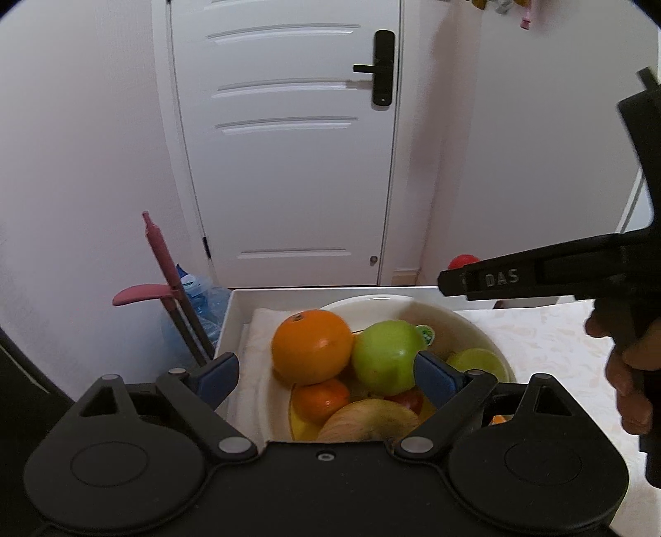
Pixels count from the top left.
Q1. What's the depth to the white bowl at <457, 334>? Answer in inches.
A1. 10.1 inches

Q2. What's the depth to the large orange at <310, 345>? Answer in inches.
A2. 7.6 inches

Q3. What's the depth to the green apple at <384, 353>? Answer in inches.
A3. 7.4 inches

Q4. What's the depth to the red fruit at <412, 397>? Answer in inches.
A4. 7.8 inches

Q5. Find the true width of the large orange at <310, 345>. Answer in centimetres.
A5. 5.5 centimetres

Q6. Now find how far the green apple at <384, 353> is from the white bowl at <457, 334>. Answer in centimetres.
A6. 10.6 centimetres

